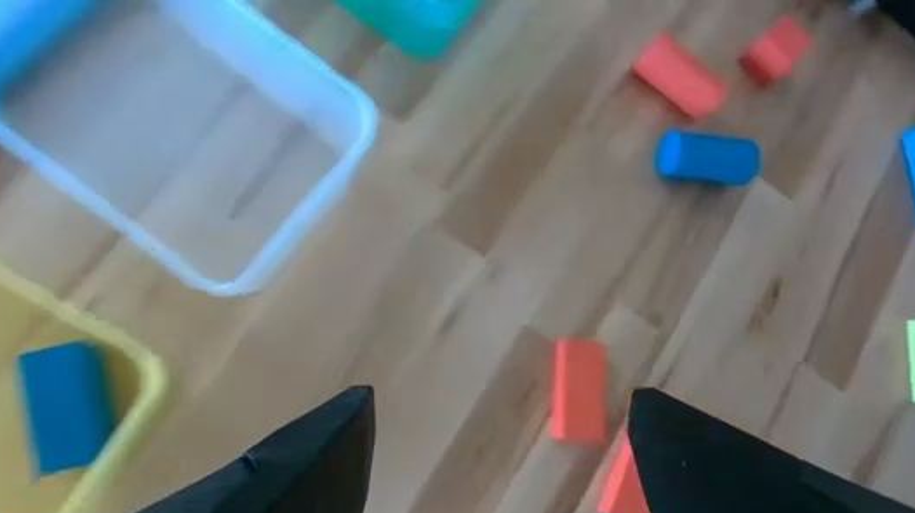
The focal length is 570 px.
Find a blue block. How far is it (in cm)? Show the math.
Position in the image: (66, 404)
Opposite edges: (59, 345), (81, 466)
Size in pixels = √((81 - 59)² + (466 - 345)²) = 123 px
Physical size ≈ 6.0 cm
Distance = focal length × physical size / size in pixels = 570 × 6.0 / 123 = 27.8 cm
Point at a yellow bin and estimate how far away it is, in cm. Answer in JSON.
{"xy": [6, 376], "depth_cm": 29.3}
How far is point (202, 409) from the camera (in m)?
0.310
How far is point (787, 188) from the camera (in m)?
0.408
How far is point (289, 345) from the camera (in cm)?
32.4
